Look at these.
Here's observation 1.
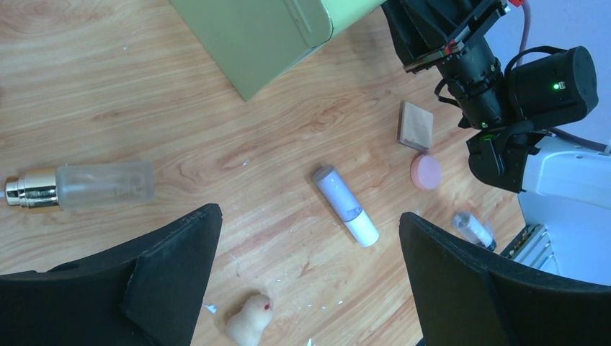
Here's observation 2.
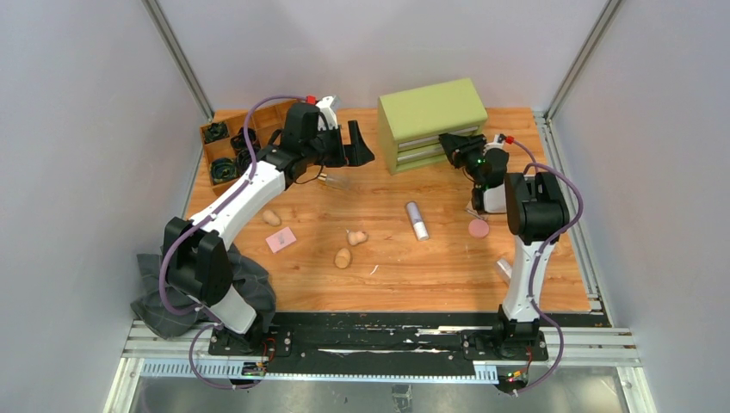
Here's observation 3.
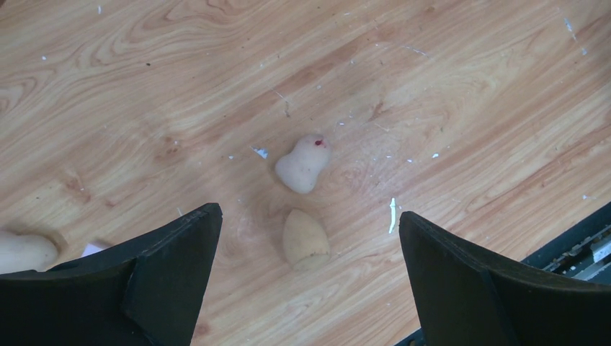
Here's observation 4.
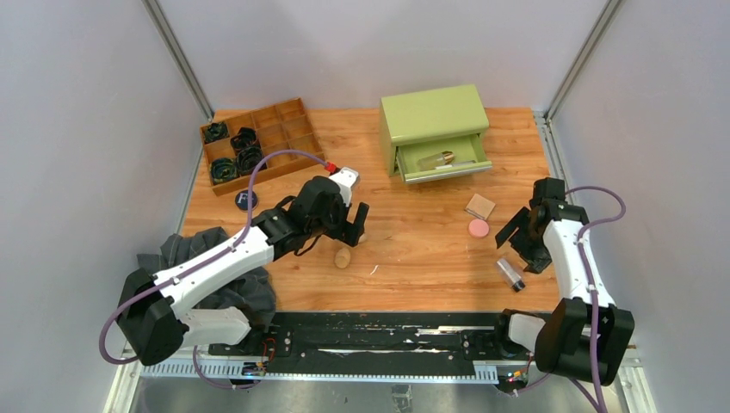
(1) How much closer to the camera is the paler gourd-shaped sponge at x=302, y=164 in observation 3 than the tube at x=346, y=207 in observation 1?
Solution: 13.1 cm
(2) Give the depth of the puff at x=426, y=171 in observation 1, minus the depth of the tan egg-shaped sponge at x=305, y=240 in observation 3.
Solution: 23.0 cm
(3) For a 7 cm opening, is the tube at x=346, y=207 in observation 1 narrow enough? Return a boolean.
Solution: True
